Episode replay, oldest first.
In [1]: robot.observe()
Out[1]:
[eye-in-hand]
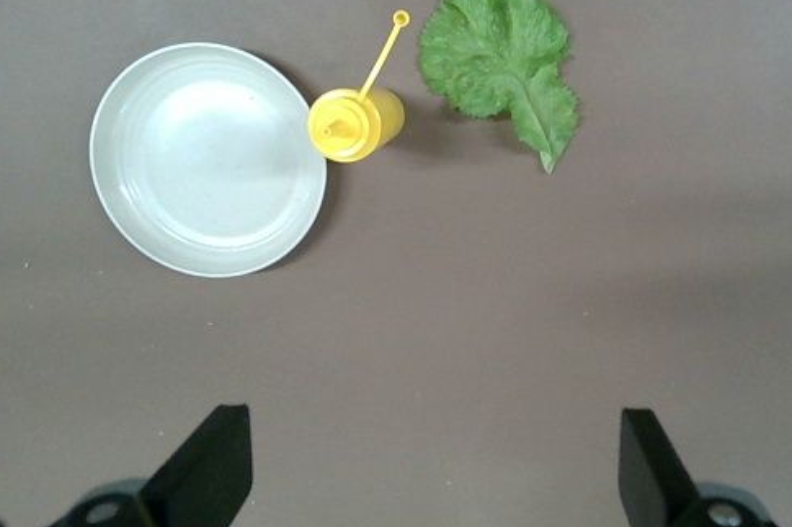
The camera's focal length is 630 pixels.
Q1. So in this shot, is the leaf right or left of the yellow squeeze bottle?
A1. right

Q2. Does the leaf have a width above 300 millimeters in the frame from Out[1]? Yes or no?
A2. No

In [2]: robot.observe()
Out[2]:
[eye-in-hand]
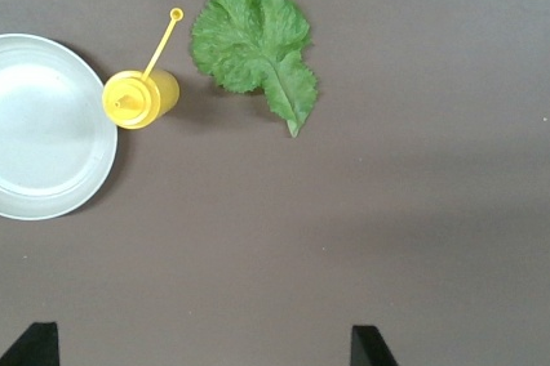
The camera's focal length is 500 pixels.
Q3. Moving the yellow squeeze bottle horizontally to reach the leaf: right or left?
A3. right

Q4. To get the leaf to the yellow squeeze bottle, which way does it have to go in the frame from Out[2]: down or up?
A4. down

